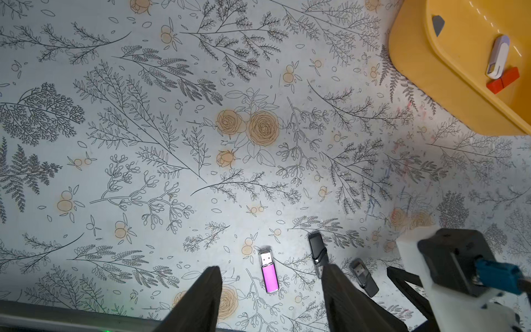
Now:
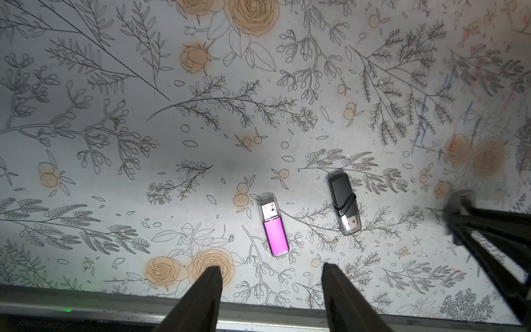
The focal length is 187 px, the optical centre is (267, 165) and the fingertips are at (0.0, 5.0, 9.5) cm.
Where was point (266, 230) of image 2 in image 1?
[263, 272]
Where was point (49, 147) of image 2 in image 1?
[125, 211]
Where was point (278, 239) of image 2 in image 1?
[271, 280]
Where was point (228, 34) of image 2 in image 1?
[247, 145]
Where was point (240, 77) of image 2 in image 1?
[252, 170]
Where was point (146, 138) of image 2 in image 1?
[188, 207]
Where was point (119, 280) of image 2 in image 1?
[153, 308]
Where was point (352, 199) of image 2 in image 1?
[324, 252]
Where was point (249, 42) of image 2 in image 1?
[260, 149]
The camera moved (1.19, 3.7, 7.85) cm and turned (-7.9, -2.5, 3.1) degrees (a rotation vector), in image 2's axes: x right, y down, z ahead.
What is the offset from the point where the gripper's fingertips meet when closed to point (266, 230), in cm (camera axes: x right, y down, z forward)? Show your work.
Same point in image 1: (263, 272)
Lens distortion: small, but non-square pixels can throw off triangulation
Depth ~ 15.7 cm
Right of the camera ~ 0.0 cm
Down from the camera ~ 5.1 cm
From the fingertips = (right, down, depth) - fingertips = (0.0, 5.1, 15.7) - (0.0, 5.0, 9.5) = (0.0, 0.1, 6.2) cm
Would the fingertips close on that exact spot? no
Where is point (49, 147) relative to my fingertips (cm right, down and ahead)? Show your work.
Same point in image 1: (125, 211)
Lens distortion: small
Corrected for the turn = (125, 211) rotated by (7.9, 2.5, -3.1) degrees = (143, 190)
Disparity in x = 143 - 49 = 94 px
Pixels from centre = 143 - 267 = -124 px
Depth = (focal length * move right - pixels from centre * move ahead) / disparity = (187 * 1.19 - (-124) * 7.85) / 94 = (222.53 - (-973.4)) / 94 = 1195.93 / 94 = 12.7 cm
Right of the camera = (x - centre x) * depth / focal length = (49 - 267) * 12.7 / 187 = -14.8 cm
Down from the camera = (y - centre y) * depth / focal length = (147 - 165) * 12.7 / 187 = -1.2 cm
From the fingertips = (right, down, depth) - fingertips = (-14.8, -1.2, 12.7) - (0.0, 5.0, 9.5) = (-14.8, -6.2, 3.2) cm
Would the fingertips close on that exact spot? no
